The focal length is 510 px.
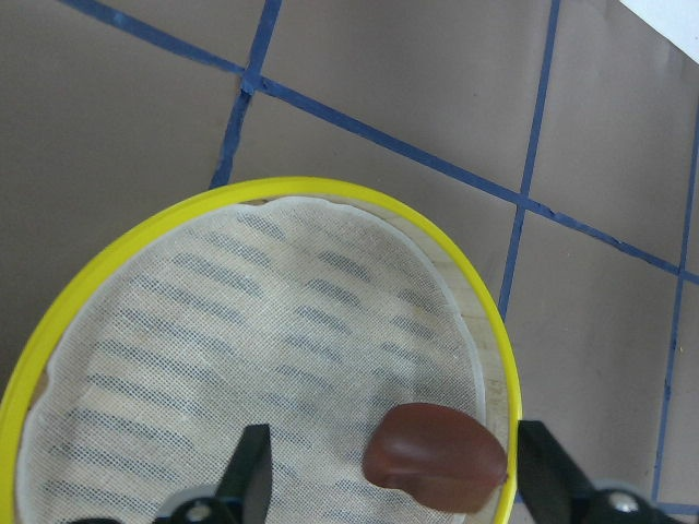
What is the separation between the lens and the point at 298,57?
1.082 feet

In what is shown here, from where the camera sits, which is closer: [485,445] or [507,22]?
[485,445]

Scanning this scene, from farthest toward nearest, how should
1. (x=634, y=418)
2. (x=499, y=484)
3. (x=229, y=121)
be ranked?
1. (x=634, y=418)
2. (x=229, y=121)
3. (x=499, y=484)

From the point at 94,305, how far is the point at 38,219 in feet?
0.302

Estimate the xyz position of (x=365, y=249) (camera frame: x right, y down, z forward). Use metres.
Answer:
(0.004, -0.006, 0.273)

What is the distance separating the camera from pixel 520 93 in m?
0.417

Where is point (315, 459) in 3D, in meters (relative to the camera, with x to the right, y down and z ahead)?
(-0.023, 0.105, 0.269)

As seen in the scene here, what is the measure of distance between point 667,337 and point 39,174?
21.52 inches

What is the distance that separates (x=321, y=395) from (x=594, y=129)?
1.157 feet

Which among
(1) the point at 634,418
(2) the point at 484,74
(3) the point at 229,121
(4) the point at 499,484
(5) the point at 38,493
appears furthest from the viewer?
(1) the point at 634,418

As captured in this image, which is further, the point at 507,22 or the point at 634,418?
the point at 634,418

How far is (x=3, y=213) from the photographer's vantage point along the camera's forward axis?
26.3 centimetres

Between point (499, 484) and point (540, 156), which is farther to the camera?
point (540, 156)

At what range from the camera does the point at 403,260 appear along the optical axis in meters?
0.280

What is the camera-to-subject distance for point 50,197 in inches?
10.70

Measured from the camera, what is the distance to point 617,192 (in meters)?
0.472

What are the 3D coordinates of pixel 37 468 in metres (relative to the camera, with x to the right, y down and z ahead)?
(-0.129, 0.084, 0.204)

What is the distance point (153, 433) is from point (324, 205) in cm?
13.3

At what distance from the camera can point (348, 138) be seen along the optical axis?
345 millimetres

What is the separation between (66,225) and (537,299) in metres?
0.346

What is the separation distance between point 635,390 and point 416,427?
32.0 centimetres

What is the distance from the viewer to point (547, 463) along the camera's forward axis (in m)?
0.131

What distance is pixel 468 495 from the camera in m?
0.268
